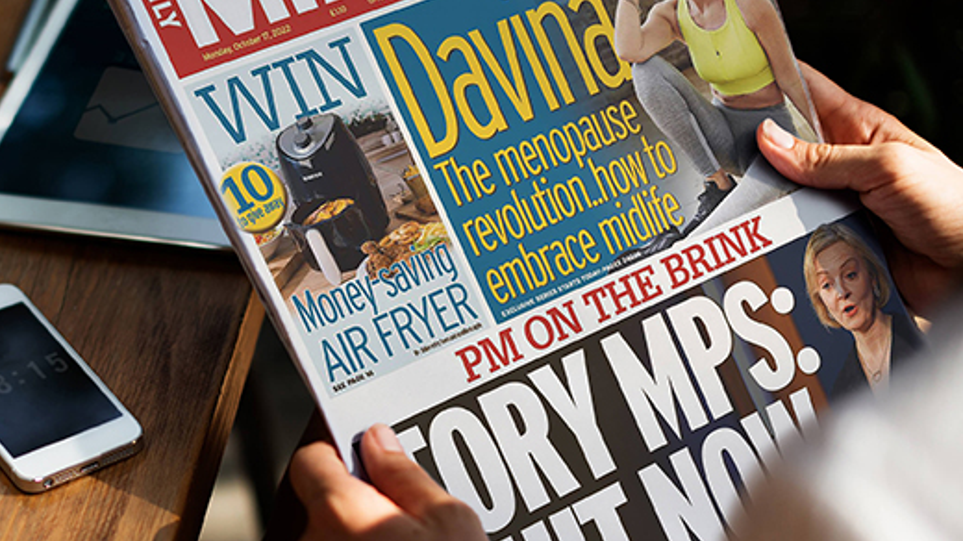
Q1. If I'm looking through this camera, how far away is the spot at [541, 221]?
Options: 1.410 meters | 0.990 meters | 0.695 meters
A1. 0.695 meters

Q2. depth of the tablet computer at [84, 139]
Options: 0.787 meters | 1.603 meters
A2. 0.787 meters

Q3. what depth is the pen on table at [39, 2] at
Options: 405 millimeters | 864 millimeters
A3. 864 millimeters

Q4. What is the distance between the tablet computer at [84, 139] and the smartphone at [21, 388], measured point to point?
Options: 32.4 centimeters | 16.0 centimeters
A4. 16.0 centimeters

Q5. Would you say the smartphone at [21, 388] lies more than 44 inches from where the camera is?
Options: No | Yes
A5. No

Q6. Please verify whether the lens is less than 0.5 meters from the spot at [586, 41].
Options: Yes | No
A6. No

